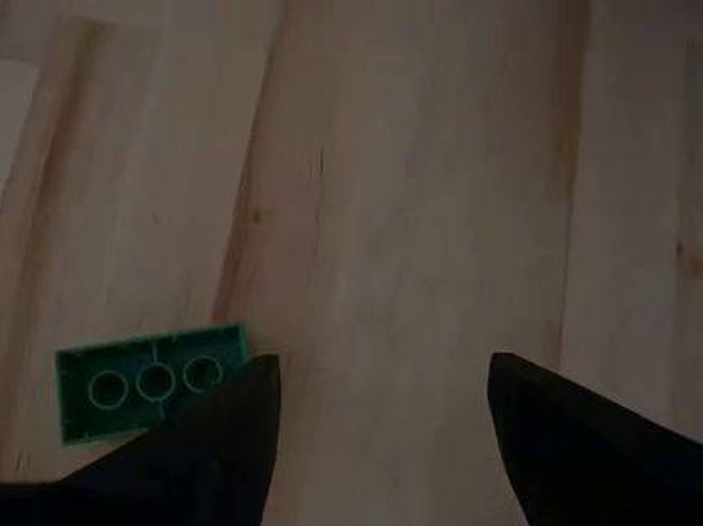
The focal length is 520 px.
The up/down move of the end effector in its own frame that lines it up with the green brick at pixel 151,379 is 3.2 centimeters down.
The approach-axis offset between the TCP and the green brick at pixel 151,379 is 5.7 centimeters.
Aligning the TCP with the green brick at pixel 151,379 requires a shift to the left.
